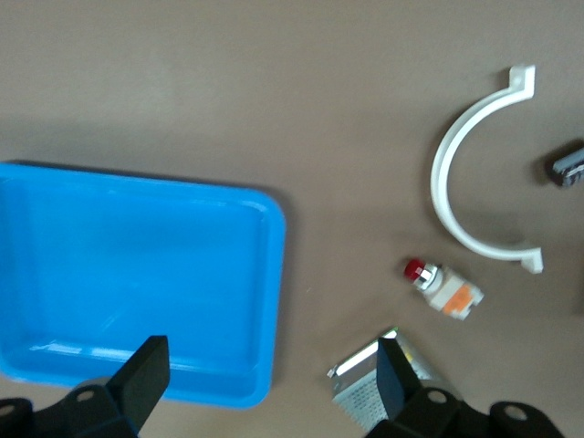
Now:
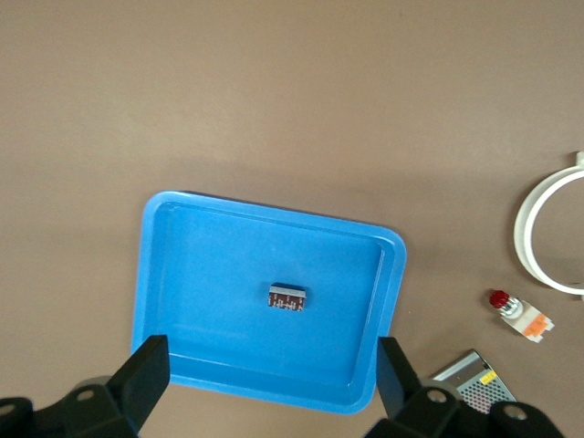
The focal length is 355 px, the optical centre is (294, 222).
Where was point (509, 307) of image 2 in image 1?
[424, 280]
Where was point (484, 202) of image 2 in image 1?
[389, 145]
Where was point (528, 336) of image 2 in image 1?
[451, 312]
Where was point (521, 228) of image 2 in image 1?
[436, 177]
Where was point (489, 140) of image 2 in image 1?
[388, 58]
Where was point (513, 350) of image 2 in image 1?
[440, 327]
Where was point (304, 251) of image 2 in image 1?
[170, 223]
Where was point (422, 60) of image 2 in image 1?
out of view
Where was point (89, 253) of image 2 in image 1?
out of view
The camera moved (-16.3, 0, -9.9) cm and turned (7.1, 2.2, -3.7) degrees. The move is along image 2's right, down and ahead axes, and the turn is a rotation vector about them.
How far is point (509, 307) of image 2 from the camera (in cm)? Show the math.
In image 1: (424, 280)
Lens distortion: small
Without the rotation = (424, 280) rotated by (-7.1, -2.2, 3.7) degrees = (407, 333)
Disparity in x = 407 − 509 = -102 px
Pixels from centre = 407 − 294 = 113 px
Depth = (focal length × move right − pixels from centre × move ahead) / disparity = (355 × (-16.3) − 113 × (-9.9)) / (-102) = (-5786.5 − (-1118.7)) / (-102) = -4667.8 / (-102) = 45.8 cm
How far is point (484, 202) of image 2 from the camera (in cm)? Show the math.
In image 1: (389, 145)
Lens distortion: small
Without the rotation = (389, 145) rotated by (-7.1, -2.2, 3.7) degrees = (376, 196)
Disparity in x = 376 − 484 = -108 px
Pixels from centre = 376 − 294 = 82 px
Depth = (focal length × move right − pixels from centre × move ahead) / disparity = (355 × (-16.3) − 82 × (-9.9)) / (-108) = (-5786.5 − (-811.8)) / (-108) = -4974.7 / (-108) = 46.1 cm
